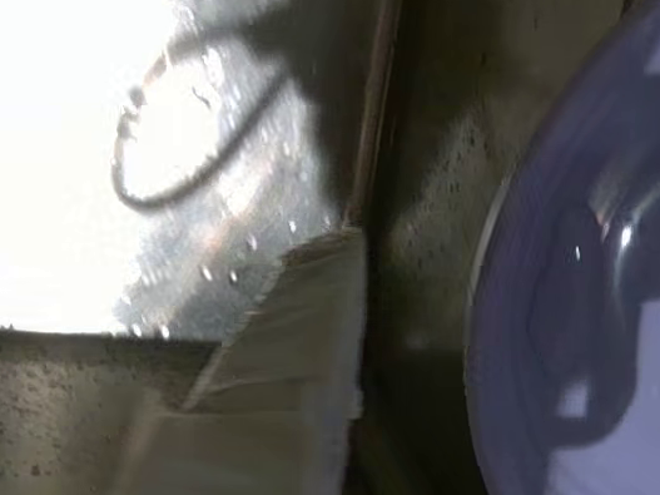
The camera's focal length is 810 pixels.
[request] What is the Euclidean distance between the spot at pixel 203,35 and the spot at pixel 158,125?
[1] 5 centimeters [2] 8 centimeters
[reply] 1
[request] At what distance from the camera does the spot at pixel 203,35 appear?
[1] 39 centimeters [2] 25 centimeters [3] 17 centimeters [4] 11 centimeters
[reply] 1
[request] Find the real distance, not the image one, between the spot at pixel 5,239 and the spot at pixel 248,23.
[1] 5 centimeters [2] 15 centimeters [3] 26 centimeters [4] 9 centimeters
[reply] 2
